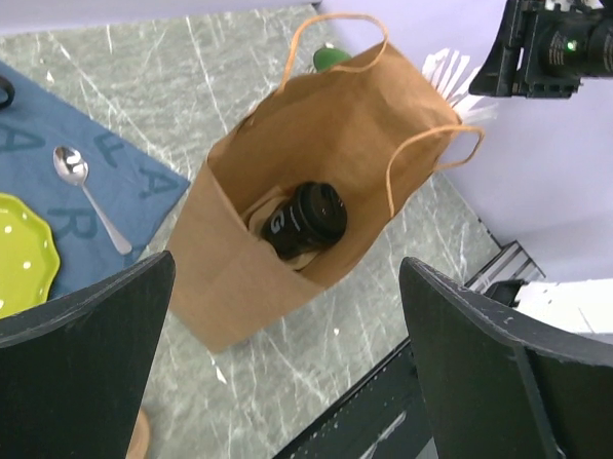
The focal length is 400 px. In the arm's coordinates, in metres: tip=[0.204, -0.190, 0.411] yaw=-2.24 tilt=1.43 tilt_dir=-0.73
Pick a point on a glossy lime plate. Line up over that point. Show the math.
Glossy lime plate: pixel (16, 258)
Going straight down, the gripper lands at: (159, 390)
Gap right in the image ≈ -0.185 m
Gap up in the image ≈ 0.128 m
Image right, in the arm's axes = (cos(yaw), sin(yaw)) = (cos(-2.24), sin(-2.24)) = (-0.620, -0.784)
Image up, in the arm's axes = (-sin(yaw), cos(yaw)) = (0.784, -0.620)
Move = gap right × image right + gap up × image up = -0.185 × (-0.620, -0.784) + 0.128 × (0.784, -0.620) = (0.215, 0.066) m
New position = tip + move = (0.204, -0.190) + (0.215, 0.066) = (0.419, -0.124) m
Length of the move = √(0.215² + 0.066²) = 0.225 m
Lined up before the move (within 0.02 m)? 0.225 ≥ 0.02, so no
